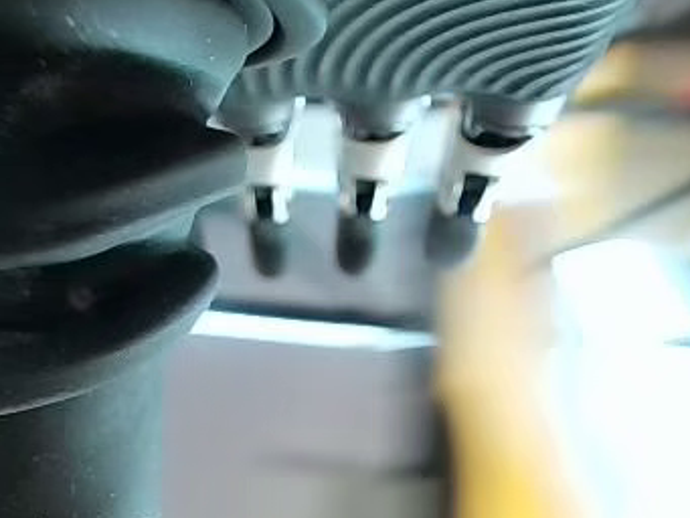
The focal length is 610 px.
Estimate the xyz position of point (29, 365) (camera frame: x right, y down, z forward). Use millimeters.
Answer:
(-32, 11, 58)

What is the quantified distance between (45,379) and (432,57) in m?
0.074

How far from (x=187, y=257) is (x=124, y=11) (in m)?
0.030

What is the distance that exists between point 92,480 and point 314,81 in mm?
69

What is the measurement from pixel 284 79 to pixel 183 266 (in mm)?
43

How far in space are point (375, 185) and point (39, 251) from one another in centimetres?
13.4

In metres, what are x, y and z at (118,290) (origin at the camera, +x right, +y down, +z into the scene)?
(-0.025, 0.003, 0.065)

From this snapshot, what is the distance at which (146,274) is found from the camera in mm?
68

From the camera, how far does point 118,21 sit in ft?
0.175

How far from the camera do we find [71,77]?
0.052m

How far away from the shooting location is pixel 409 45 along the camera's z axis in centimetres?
9.6

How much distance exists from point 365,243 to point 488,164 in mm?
43

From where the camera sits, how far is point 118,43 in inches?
2.13

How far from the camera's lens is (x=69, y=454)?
0.069 metres

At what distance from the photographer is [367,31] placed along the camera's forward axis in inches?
3.59

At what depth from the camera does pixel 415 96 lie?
110mm

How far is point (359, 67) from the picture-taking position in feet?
0.326

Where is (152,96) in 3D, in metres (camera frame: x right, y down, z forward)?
(-0.019, -0.016, 0.060)
